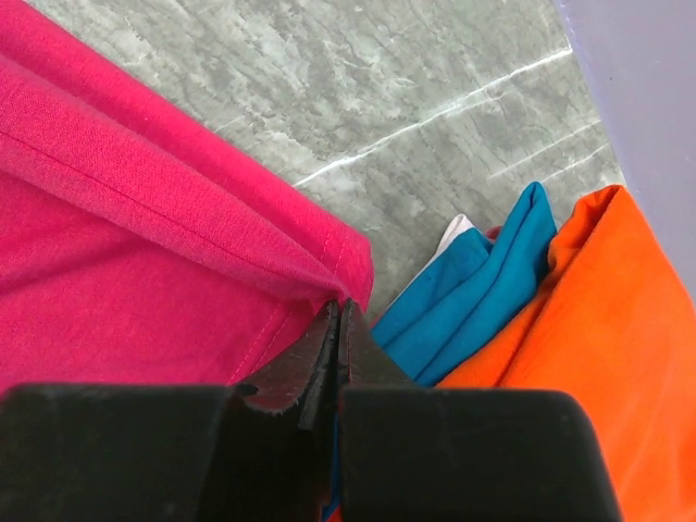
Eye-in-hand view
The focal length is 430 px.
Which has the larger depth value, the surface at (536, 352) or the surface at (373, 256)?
the surface at (373, 256)
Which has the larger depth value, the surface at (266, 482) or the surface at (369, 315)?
the surface at (369, 315)
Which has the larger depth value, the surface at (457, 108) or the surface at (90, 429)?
the surface at (457, 108)
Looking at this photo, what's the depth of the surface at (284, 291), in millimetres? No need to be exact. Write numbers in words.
one hundred sixty-three millimetres
